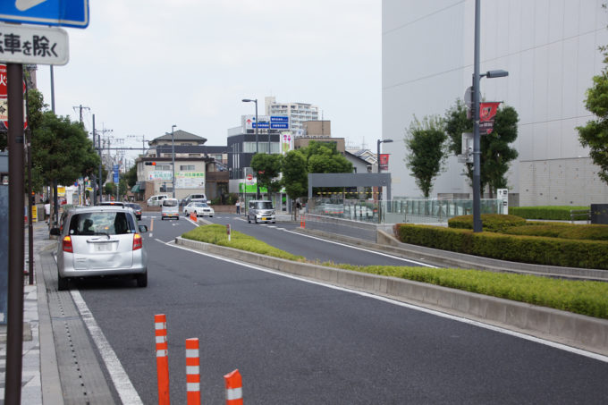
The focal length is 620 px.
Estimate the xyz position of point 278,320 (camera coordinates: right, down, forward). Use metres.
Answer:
(-0.40, 1.85, 9.66)

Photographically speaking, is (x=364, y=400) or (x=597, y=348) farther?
(x=597, y=348)

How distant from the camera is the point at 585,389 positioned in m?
6.00

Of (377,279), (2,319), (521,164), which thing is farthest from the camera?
(521,164)

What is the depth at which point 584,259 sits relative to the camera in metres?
17.6

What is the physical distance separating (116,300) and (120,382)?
18.5ft

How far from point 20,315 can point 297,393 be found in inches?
123

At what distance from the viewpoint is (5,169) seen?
9.63 m

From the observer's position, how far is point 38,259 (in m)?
20.7

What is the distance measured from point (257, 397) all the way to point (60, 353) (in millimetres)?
3123

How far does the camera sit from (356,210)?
34.2 metres

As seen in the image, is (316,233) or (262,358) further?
(316,233)

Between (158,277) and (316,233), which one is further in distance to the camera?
(316,233)

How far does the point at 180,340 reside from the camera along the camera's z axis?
8.34 metres

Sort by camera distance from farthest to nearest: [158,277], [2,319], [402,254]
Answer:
[402,254], [158,277], [2,319]

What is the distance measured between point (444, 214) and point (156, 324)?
28.9m

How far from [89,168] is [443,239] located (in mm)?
25500

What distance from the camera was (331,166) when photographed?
6181 centimetres

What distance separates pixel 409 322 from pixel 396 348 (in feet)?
5.43

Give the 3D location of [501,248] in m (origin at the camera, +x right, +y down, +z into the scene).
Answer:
(6.56, 1.52, 20.48)

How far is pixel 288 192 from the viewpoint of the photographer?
57625mm

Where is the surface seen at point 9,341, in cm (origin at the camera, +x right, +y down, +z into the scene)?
(-172, 81, 359)

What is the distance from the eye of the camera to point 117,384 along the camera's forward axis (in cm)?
637
